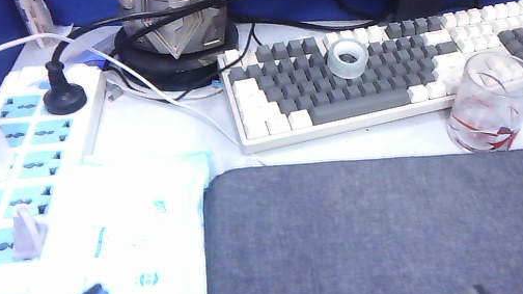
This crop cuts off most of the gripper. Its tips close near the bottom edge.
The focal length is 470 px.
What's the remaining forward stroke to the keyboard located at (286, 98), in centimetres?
38.8 centimetres.
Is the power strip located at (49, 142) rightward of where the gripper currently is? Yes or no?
No.
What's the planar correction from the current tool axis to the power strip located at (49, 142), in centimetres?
25.8 centimetres left, then 16.9 centimetres down.
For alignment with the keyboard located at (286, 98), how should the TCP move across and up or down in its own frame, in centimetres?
4.4 centimetres left, then 16.7 centimetres down.
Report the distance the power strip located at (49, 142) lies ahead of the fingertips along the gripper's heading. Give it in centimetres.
30.2 centimetres.
